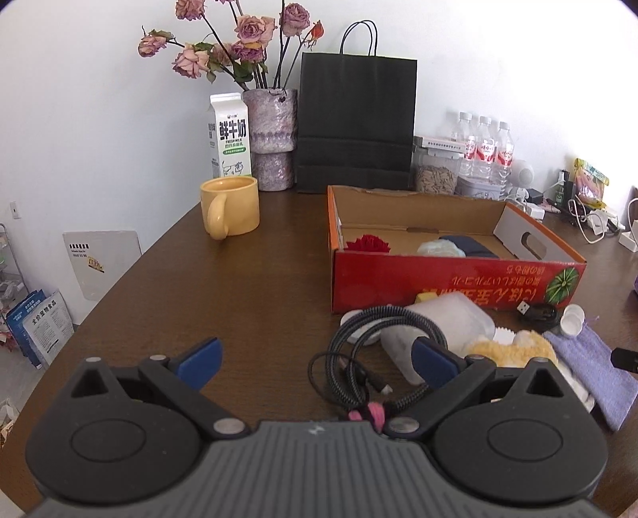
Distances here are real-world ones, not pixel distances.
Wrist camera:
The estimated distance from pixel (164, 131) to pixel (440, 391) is 886 mm.
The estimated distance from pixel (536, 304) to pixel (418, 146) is 444 mm.
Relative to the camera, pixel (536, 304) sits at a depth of 282 mm.
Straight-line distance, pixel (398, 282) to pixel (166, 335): 232 mm.
